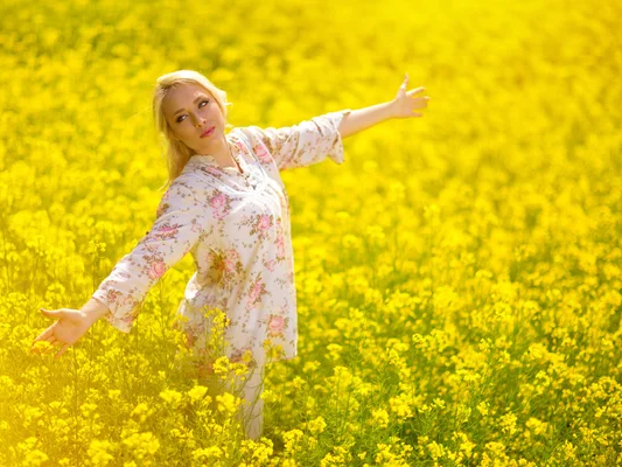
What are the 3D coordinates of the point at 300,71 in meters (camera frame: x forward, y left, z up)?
(19.66, 0.11, 1.65)

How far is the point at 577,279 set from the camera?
12576 millimetres

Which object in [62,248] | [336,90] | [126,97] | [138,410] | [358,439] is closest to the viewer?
[138,410]

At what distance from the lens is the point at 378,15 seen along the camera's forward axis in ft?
77.5

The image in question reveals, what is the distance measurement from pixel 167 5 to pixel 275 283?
43.8ft

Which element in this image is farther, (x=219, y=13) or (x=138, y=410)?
(x=219, y=13)

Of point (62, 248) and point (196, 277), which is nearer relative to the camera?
point (196, 277)

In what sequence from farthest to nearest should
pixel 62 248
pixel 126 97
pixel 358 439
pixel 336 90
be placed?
pixel 336 90, pixel 126 97, pixel 62 248, pixel 358 439

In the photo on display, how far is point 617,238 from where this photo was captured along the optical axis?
527 inches

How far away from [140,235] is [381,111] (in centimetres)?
247

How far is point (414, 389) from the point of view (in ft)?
30.9

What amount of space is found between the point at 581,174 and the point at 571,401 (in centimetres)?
698

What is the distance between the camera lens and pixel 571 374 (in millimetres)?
9729

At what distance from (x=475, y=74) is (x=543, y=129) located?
7.44ft

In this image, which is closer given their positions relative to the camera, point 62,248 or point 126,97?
point 62,248

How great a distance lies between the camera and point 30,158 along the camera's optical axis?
528 inches

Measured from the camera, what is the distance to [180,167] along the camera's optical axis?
8644 millimetres

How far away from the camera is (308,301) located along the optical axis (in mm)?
11117

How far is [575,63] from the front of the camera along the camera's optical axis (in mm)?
22055

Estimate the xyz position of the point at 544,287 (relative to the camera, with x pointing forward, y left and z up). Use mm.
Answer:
(12222, -1478, -344)

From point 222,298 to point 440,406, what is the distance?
1101 millimetres

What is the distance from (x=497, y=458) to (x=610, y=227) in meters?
5.39

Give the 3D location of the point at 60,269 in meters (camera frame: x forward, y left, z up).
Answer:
(10.15, 1.32, -0.19)
